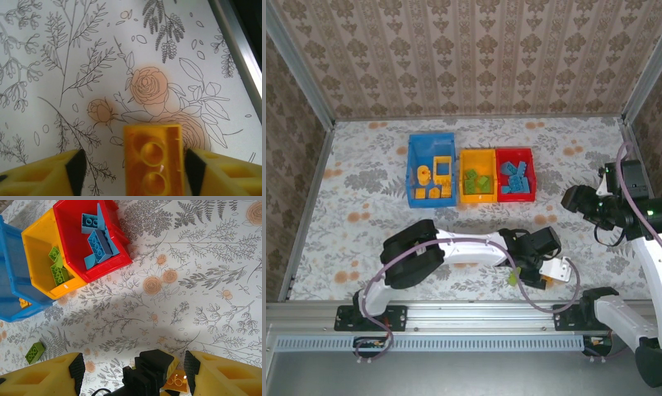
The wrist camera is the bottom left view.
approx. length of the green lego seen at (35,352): 7 cm
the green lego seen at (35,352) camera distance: 46 cm
